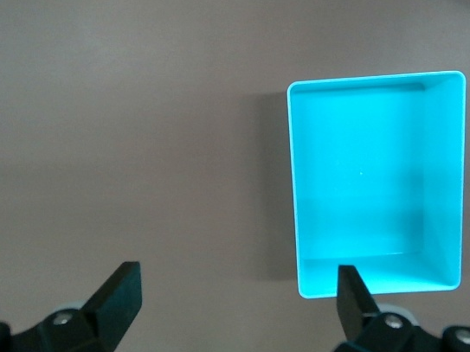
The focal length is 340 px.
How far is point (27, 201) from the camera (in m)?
0.594
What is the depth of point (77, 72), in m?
0.558
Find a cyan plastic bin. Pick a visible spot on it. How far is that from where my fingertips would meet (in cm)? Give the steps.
Where the fingertips would meet: at (242, 270), depth ~ 16.4 cm
Cyan plastic bin: at (376, 140), depth ~ 56.7 cm
Forward = object depth - fingertip depth = 56.7 - 16.4 = 40.3 cm
Right of the fingertips ~ 20.1 cm
Down from the fingertips ~ -7.3 cm
Total distance = sqrt(forward**2 + right**2 + down**2) = sqrt(40.3**2 + 20.1**2 + (-7.3)**2) = 45.6 cm
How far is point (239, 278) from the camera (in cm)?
61.0
